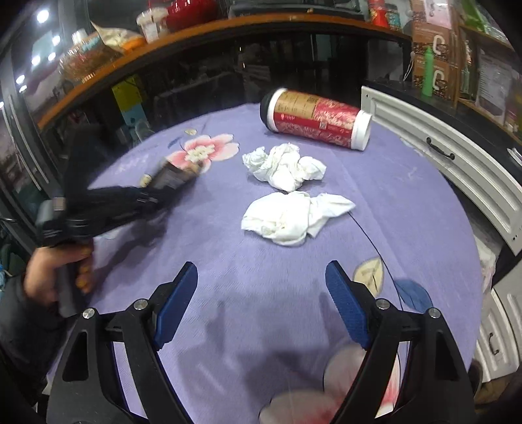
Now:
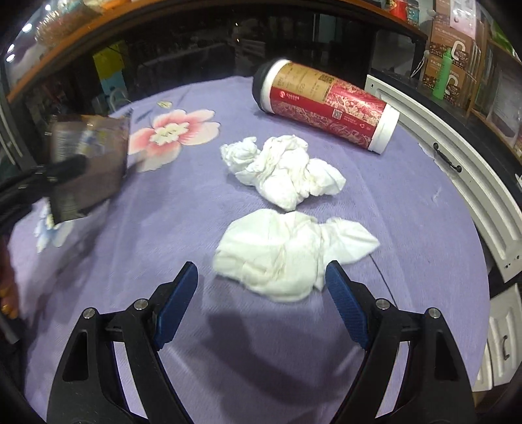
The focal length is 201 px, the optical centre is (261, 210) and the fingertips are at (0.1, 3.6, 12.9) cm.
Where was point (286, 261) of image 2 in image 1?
[287, 217]
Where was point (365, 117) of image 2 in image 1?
[343, 124]
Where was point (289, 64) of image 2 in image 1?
[285, 92]
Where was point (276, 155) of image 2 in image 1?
[278, 156]
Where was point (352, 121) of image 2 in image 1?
[334, 128]
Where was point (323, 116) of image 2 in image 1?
[313, 128]
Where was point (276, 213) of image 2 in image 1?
[282, 194]
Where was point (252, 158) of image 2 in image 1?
[263, 160]
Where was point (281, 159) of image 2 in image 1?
[281, 159]
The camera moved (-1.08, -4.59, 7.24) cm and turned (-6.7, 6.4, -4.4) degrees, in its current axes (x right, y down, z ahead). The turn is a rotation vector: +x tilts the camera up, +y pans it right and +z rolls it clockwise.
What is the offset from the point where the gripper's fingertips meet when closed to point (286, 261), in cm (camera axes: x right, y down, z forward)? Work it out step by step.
In image 1: (287, 217)
Lens distortion: small
Without the rotation = (287, 217) rotated by (6.7, -6.4, 4.4) degrees = (265, 195)
Parallax in y = 195 - 261 = -66 px
Pixels from centre = 195 - 210 = -15 px
Depth = (focal length × move down - pixels from centre × move ahead) / parallax = (201 × (-4.59) - (-15) × 7.24) / (-66) = (-922.59 - (-108.6)) / (-66) = -813.99 / (-66) = 12.3 cm
Right of the camera = (x - centre x) × depth / focal length = (286 - 261) × 12.3 / 201 = 1.5 cm
Down from the camera = (y - centre y) × depth / focal length = (261 - 210) × 12.3 / 201 = 3.1 cm
From the fingertips = (right, down, depth) - fingertips = (1.5, 3.1, 12.3) - (0.1, 3.6, 12.9) = (1.4, -0.5, -0.6) cm
If I closed now, would that point be between the fingertips? yes
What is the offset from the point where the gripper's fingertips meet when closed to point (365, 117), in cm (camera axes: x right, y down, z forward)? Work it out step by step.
In image 1: (343, 124)
Lens distortion: too large to triangulate
Estimated depth ≈ 17.7 cm
Right of the camera ≈ 11.1 cm
Down from the camera ≈ -10.0 cm
From the fingertips = (right, down, depth) - fingertips = (11.1, -10.0, 17.7) - (0.1, 3.6, 12.9) = (11.0, -13.6, 4.8) cm
If I closed now, would that point be between the fingertips? no
